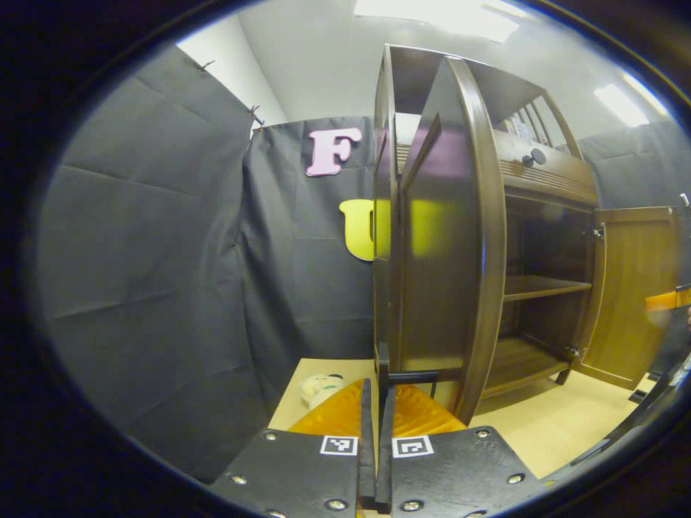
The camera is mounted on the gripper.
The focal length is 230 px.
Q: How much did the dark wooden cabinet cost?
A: The photo can't show what the cabinet cost, so I can't tell.
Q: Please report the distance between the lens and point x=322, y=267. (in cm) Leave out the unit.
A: 111.8
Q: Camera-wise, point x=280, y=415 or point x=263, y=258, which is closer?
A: point x=280, y=415
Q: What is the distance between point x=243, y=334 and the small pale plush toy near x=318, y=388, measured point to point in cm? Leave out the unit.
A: 63.4
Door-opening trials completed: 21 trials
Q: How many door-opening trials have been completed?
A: 21 trials
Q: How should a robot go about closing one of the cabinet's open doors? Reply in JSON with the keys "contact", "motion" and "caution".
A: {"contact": "the free edge of the door, away from the hinges", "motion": "push gently along the arc of the hinge until it shuts", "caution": "keep the fingers clear of the gap between door and frame"}
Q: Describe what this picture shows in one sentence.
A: A fisheye view past a gripper's black and orange fingers shows a dark brown wooden cabinet with open doors, beside black fabric hung with a pink letter F and a yellow letter.
